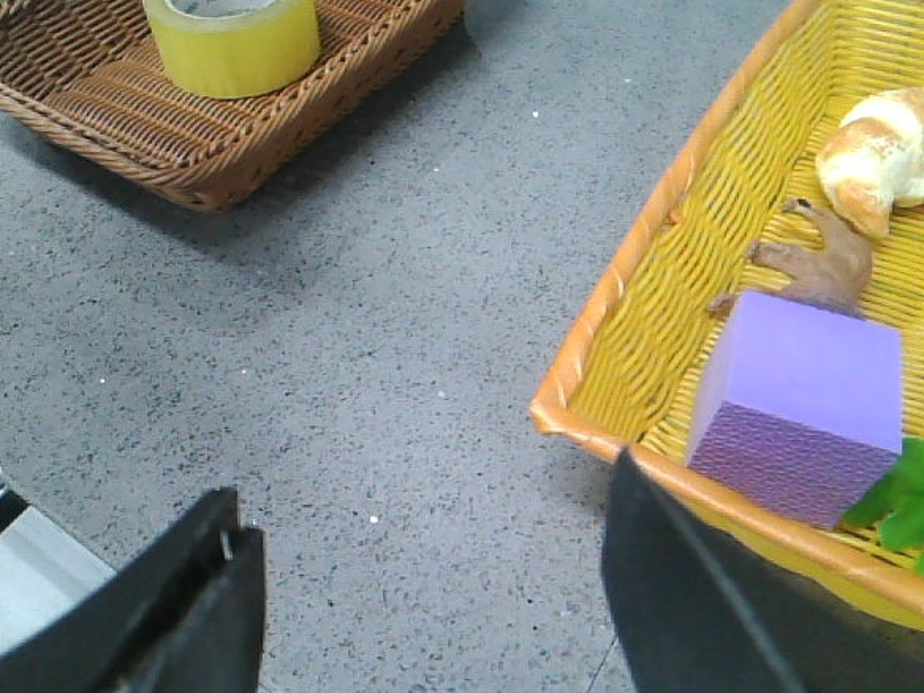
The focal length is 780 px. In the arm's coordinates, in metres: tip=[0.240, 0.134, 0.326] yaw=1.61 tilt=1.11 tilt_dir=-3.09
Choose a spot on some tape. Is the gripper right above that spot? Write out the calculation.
Tape: pixel (236, 27)
Going straight down, the gripper lands: below the image
Error right in the image ≈ -0.116 m
Error up in the image ≈ 0.413 m
Image right, in the arm's axes = (cos(yaw), sin(yaw)) = (cos(1.61), sin(1.61)) = (-0.039, 0.999)
Image up, in the arm's axes = (-sin(yaw), cos(yaw)) = (-0.999, -0.039)
Move = error right × image right + error up × image up = -0.116 × (-0.039, 0.999) + 0.413 × (-0.999, -0.039) = (-0.408, -0.132) m
New position = tip + move = (0.240, 0.134) + (-0.408, -0.132) = (-0.168, 0.002) m
Distance to move = √((-0.408)² + (-0.132)²) = 0.429 m
Lined up (within 0.02 m)? 0.429 ≥ 0.02, so no
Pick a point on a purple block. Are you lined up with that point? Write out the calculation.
Purple block: pixel (799, 402)
Going straight down, the gripper lands: below the image
Error right in the image ≈ 0.130 m
Error up in the image ≈ 0.115 m
Image right, in the arm's axes = (cos(yaw), sin(yaw)) = (cos(1.61), sin(1.61)) = (-0.039, 0.999)
Image up, in the arm's axes = (-sin(yaw), cos(yaw)) = (-0.999, -0.039)
Move = error right × image right + error up × image up = 0.130 × (-0.039, 0.999) + 0.115 × (-0.999, -0.039) = (-0.120, 0.125) m
New position = tip + move = (0.240, 0.134) + (-0.120, 0.125) = (0.120, 0.259) m
Distance to move = √((-0.120)² + 0.125²) = 0.173 m
Lined up (within 0.02 m)? 0.173 ≥ 0.02, so no
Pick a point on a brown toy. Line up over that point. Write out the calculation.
Brown toy: pixel (831, 276)
Going straight down, the gripper lands: below the image
Error right in the image ≈ 0.184 m
Error up in the image ≈ 0.208 m
Image right, in the arm's axes = (cos(yaw), sin(yaw)) = (cos(1.61), sin(1.61)) = (-0.039, 0.999)
Image up, in the arm's axes = (-sin(yaw), cos(yaw)) = (-0.999, -0.039)
Move = error right × image right + error up × image up = 0.184 × (-0.039, 0.999) + 0.208 × (-0.999, -0.039) = (-0.215, 0.176) m
New position = tip + move = (0.240, 0.134) + (-0.215, 0.176) = (0.025, 0.310) m
Distance to move = √((-0.215)² + 0.176²) = 0.278 m
Already lined up (within 0.02 m)? 0.278 ≥ 0.02, so no
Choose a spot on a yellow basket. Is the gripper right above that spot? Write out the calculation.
Yellow basket: pixel (619, 383)
Going straight down, the gripper lands: below the image
Error right in the image ≈ 0.076 m
Error up in the image ≈ 0.148 m
Image right, in the arm's axes = (cos(yaw), sin(yaw)) = (cos(1.61), sin(1.61)) = (-0.039, 0.999)
Image up, in the arm's axes = (-sin(yaw), cos(yaw)) = (-0.999, -0.039)
Move = error right × image right + error up × image up = 0.076 × (-0.039, 0.999) + 0.148 × (-0.999, -0.039) = (-0.151, 0.070) m
New position = tip + move = (0.240, 0.134) + (-0.151, 0.070) = (0.089, 0.204) m
Distance to move = √((-0.151)² + 0.070²) = 0.166 m
Lined up (within 0.02 m)? 0.166 ≥ 0.02, so no
